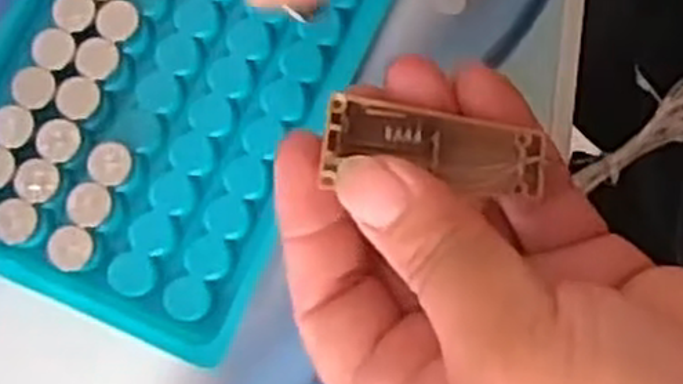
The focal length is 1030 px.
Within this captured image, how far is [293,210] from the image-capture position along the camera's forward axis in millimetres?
240

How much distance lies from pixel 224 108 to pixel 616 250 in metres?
0.111

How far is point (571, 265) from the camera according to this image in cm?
23.4

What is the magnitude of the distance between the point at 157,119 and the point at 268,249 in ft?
0.152

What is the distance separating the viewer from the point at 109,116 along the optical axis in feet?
0.925

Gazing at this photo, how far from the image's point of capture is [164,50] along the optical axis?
0.284 metres

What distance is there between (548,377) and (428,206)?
4.6cm

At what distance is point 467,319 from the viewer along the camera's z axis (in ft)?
0.654

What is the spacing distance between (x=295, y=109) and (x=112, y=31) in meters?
0.053

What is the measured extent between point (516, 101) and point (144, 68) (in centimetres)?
10.6

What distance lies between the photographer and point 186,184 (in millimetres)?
277

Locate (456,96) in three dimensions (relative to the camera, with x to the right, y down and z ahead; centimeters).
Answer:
(2.7, -2.2, 23.5)

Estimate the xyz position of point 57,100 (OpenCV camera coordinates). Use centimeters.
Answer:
(-7.3, -2.4, 27.7)

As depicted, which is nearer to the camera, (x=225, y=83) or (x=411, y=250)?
(x=411, y=250)

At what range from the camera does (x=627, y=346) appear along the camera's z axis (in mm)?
187

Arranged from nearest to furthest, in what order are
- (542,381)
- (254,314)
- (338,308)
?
(542,381), (338,308), (254,314)

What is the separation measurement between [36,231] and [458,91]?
0.378 ft

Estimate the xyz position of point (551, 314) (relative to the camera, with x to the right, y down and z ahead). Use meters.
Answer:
(0.040, 0.023, 0.194)

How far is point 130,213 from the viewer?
0.277m

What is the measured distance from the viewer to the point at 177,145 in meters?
0.279

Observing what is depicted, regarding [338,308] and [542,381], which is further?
[338,308]

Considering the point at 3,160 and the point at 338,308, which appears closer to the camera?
the point at 338,308

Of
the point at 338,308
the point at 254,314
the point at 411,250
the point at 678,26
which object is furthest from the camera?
the point at 678,26
